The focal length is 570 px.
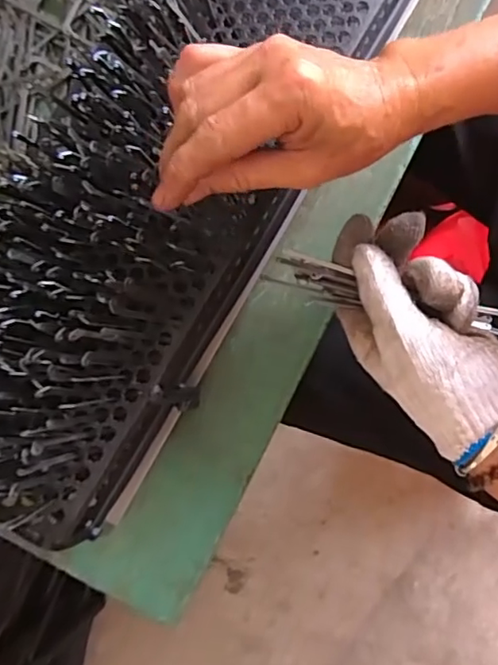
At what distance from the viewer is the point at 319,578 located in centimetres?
99.5

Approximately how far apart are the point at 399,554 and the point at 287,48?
3.047 ft

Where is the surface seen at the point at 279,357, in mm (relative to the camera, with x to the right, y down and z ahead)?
(28, 13, 417)

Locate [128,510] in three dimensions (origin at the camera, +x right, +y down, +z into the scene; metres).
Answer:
(-0.070, 0.112, 0.426)

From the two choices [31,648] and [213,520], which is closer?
[213,520]

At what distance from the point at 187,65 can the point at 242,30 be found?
103mm

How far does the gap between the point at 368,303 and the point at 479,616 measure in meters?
0.842

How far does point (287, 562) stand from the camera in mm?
1011

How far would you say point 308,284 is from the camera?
339 mm

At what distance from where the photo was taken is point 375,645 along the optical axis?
38.13 inches

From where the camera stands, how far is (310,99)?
0.755 ft

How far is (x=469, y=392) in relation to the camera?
28.0cm

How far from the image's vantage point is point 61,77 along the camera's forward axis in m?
0.462

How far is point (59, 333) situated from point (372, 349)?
16.0cm

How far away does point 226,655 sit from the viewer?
102.9 cm

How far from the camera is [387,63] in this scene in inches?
10.32

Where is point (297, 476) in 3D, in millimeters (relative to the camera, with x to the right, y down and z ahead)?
(100, 229, 1003)

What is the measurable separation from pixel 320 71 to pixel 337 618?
3.111 ft

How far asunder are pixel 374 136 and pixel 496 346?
0.450 ft
